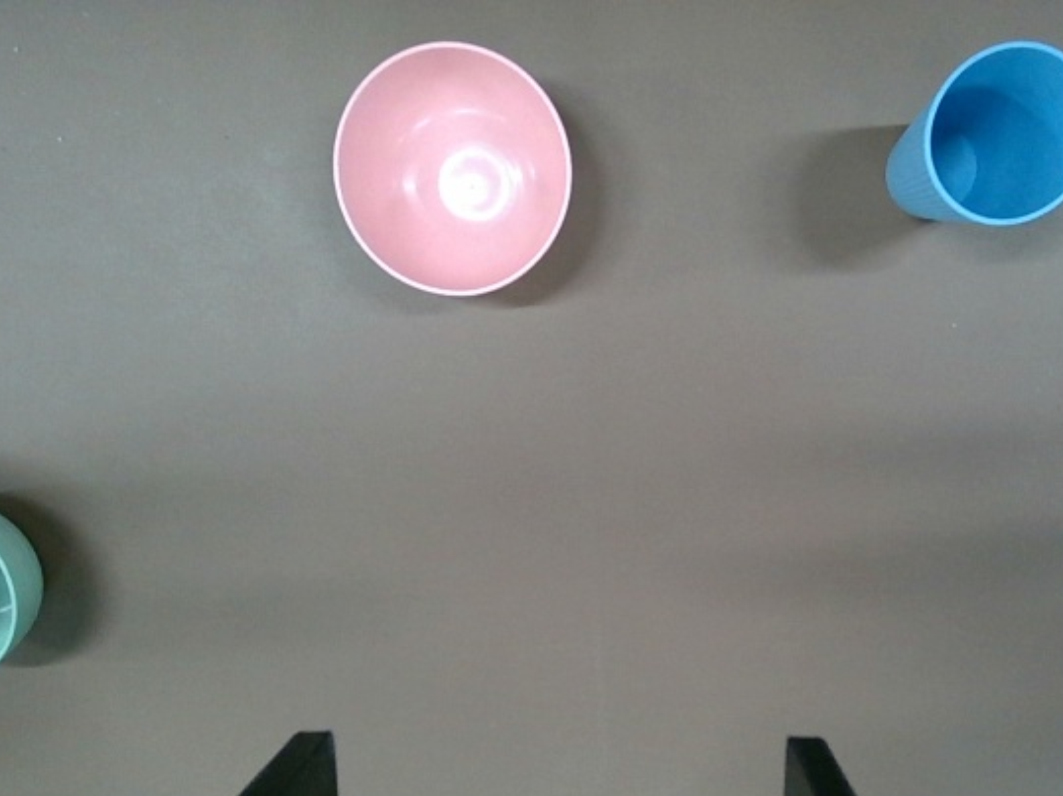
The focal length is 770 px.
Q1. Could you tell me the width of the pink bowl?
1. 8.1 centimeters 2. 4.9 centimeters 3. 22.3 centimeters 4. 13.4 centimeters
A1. 4. 13.4 centimeters

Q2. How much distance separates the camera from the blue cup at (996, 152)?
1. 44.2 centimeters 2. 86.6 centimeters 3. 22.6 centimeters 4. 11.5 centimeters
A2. 1. 44.2 centimeters

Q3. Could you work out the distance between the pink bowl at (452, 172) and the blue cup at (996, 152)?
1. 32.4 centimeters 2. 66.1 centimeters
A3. 1. 32.4 centimeters

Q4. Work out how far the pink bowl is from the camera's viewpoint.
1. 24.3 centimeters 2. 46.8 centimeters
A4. 2. 46.8 centimeters

